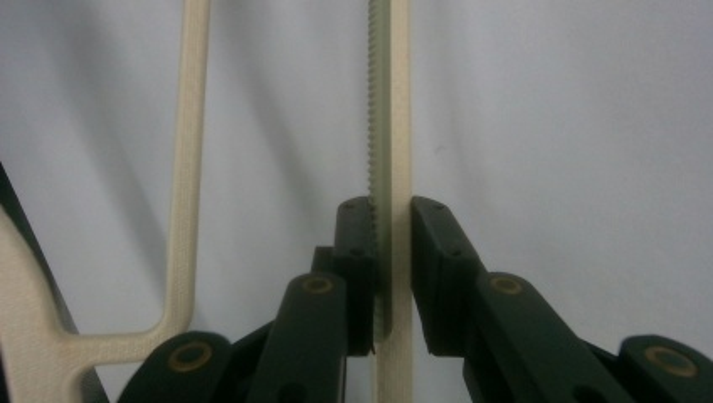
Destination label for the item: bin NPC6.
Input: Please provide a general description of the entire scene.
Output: A dark gripper with brass-coloured rings holds an upright, pale strip that has a row of small teeth along its left side. To the left is a pale, smoothly curved piece with a narrow upright arm. The background is a plain, light grey surface with soft shadows.
Input: What's the depth to the surface at [274, 202] (millimetres)?
Output: I'd estimate 149 millimeters.
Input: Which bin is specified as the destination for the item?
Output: The specified destination is bin NPC6.
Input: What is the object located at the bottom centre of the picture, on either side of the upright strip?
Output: A dark robotic gripper
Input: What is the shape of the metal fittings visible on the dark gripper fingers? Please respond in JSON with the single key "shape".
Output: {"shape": "ring"}
Input: Okay, the surface at [486, 163] versus the surface at [58, 198]: which one's closer to the camera?
Output: That's the surface at [486, 163].
Input: Of the straight toothed bar at [387, 126] and the surface at [459, 98], which one is farther from the camera?
Output: I think the surface at [459, 98].
